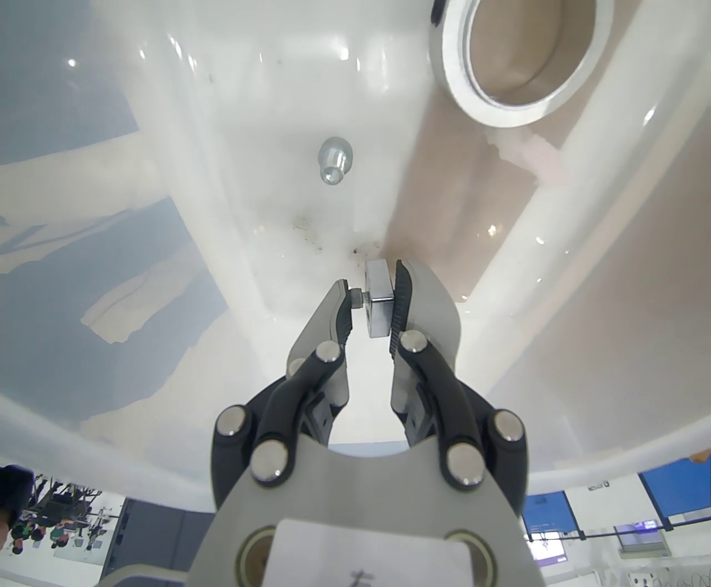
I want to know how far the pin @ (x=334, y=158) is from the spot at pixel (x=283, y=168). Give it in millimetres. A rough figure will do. 21
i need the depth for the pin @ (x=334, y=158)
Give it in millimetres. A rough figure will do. 98
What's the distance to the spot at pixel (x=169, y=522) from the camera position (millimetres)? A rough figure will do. 2845
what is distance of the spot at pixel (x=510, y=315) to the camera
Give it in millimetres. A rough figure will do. 192
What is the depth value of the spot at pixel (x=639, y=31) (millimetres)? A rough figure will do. 78
